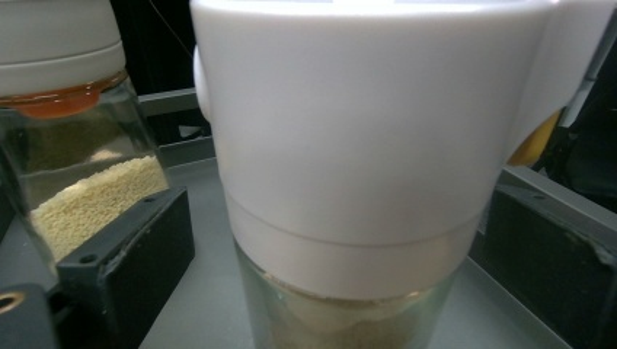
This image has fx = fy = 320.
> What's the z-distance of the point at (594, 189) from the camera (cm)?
Around 83.2 cm
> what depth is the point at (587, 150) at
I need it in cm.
Around 98.1 cm
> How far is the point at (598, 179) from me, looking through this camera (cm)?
Around 86.0 cm
